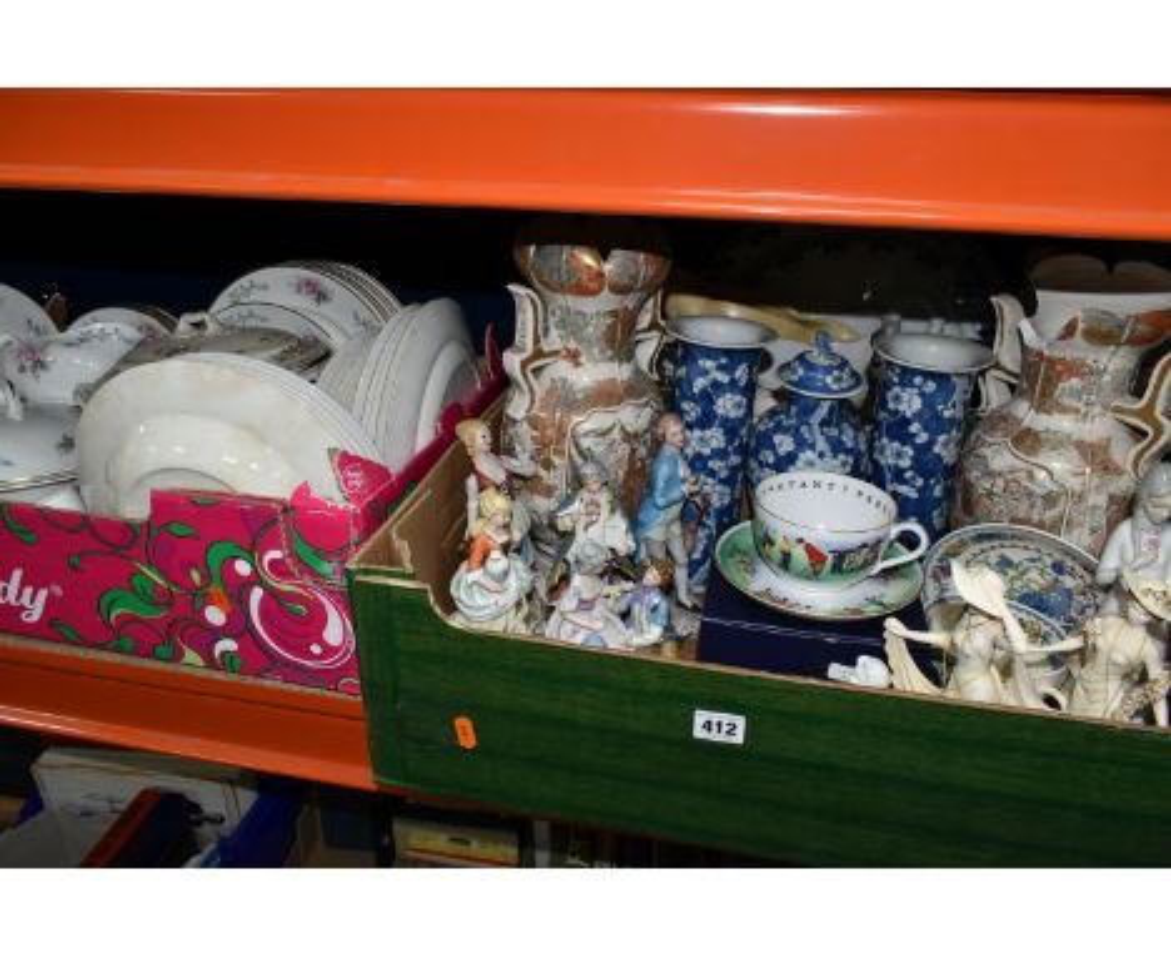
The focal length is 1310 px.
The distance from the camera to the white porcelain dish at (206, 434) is 41 inches.
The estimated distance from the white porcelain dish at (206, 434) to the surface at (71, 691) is 10 inches.
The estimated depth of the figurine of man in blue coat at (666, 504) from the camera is 41 inches.
